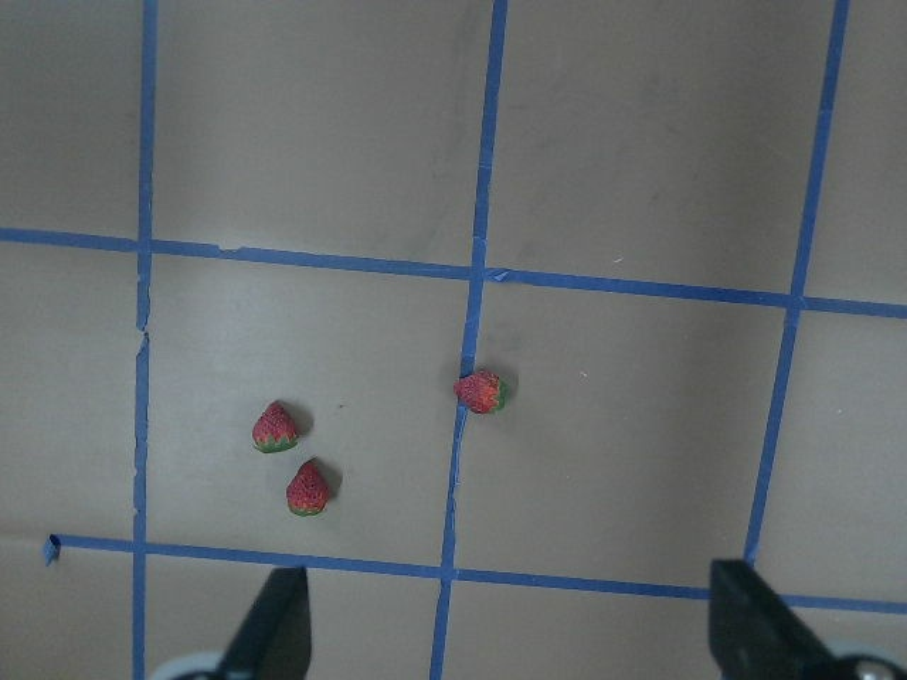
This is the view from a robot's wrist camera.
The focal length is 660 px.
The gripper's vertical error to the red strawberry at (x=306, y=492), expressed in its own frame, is 87 millimetres down.
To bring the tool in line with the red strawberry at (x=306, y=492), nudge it left.
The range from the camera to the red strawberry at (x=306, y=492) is 487 millimetres.
